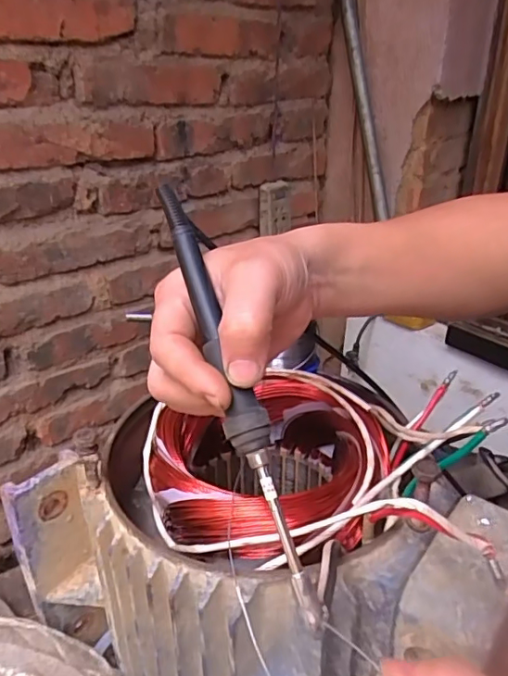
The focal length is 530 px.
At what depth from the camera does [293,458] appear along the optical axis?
453mm

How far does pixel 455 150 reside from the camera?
962 millimetres

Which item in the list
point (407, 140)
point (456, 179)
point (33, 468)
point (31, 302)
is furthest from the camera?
point (456, 179)

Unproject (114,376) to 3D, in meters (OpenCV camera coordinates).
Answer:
(-0.223, 0.061, 0.850)

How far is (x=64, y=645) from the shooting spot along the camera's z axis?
41.3 cm

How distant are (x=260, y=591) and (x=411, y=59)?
0.819 meters

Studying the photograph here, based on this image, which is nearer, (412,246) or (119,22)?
(412,246)

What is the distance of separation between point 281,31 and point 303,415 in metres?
0.655

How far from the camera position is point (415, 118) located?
0.867m

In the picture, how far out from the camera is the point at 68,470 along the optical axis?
15.46 inches

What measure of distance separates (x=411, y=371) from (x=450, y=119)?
436mm

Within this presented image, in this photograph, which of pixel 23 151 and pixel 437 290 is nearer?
pixel 437 290

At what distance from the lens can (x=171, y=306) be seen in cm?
27.3

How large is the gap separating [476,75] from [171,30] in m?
0.526

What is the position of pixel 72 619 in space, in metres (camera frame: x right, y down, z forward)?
(-0.150, 0.234, 0.441)

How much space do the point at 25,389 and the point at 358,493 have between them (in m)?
0.579

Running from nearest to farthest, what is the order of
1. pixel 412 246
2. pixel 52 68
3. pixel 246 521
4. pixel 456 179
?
pixel 246 521
pixel 412 246
pixel 52 68
pixel 456 179

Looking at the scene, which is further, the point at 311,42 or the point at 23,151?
the point at 311,42

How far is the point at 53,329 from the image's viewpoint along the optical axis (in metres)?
0.748

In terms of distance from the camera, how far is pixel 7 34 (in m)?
0.589

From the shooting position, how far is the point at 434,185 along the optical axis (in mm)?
963

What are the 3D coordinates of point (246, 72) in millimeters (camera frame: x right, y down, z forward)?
(-12, -399, 800)

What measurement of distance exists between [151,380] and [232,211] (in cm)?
65.4
